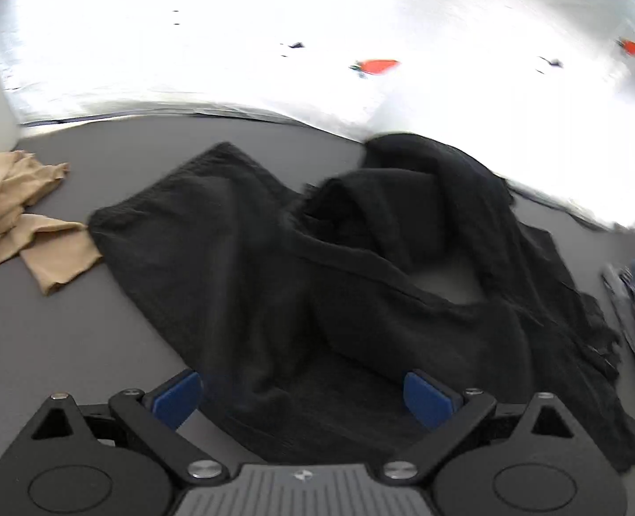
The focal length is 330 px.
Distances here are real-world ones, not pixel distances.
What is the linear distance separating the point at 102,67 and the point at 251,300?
50.5cm

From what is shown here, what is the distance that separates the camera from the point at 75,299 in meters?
0.256

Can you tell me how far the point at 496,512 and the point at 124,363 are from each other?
0.278 m

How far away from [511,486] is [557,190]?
2.277 feet

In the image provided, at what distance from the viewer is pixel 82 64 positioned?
39.1cm

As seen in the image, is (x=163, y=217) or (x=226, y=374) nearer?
(x=226, y=374)

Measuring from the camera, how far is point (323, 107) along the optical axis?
0.511 metres

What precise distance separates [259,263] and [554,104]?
0.561 m

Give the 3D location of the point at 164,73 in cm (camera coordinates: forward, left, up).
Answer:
(44.9, 25.0, 31.9)

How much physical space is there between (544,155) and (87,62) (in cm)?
86.1

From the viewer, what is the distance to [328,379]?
25.2 cm

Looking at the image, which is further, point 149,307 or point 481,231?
point 481,231

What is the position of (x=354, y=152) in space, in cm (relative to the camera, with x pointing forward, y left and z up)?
(46.9, -5.5, 15.7)

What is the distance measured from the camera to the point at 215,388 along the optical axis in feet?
0.735

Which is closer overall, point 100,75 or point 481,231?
point 481,231

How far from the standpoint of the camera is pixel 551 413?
70 millimetres

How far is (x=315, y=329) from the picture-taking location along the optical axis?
27.3 centimetres

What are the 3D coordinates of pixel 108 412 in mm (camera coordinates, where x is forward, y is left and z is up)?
(76, 63, -45)

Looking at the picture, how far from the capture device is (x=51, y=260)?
27.1cm

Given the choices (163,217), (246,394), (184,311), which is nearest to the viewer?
(246,394)

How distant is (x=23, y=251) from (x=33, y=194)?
98 millimetres

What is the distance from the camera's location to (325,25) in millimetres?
389

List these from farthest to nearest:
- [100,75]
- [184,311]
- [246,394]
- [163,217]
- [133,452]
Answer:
[100,75] > [163,217] > [184,311] > [246,394] > [133,452]
